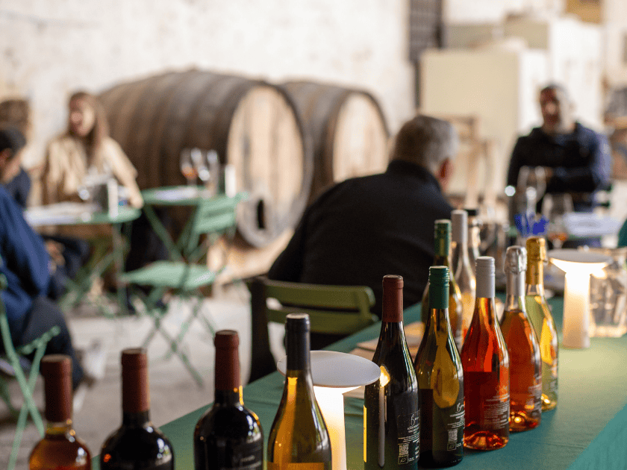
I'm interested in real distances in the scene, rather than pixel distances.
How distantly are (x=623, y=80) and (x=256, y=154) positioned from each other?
13.8 metres

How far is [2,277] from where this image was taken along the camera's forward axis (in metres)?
2.46

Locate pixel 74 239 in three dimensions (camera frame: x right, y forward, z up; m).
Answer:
(-1.43, 4.55, -0.02)

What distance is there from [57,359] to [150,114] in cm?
442

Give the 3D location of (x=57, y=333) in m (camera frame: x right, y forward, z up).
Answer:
(-0.96, 2.87, -0.37)

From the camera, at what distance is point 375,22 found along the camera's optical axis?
8474 mm

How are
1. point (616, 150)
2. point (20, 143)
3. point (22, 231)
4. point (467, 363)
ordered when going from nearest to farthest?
point (467, 363) → point (22, 231) → point (20, 143) → point (616, 150)

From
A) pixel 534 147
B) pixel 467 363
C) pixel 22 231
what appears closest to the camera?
pixel 467 363

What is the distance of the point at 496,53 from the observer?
8.94 meters

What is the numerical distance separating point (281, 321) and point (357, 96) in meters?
4.29

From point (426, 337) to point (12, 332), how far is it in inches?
81.6

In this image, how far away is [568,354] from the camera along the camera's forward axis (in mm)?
1587

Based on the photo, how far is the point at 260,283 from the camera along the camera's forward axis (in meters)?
1.96

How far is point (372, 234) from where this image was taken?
2.25m

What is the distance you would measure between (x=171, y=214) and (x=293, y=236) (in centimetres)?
258

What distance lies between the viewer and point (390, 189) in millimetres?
2304

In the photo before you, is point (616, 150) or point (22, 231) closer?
point (22, 231)

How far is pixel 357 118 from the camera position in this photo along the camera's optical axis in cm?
613

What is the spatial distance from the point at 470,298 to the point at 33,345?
1779 mm

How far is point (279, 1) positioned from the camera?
23.0 ft

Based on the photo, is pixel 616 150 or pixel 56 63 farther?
pixel 616 150

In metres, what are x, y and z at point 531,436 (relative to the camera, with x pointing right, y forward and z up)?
(0.32, 1.14, -0.30)

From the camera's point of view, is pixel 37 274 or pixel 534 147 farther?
pixel 534 147
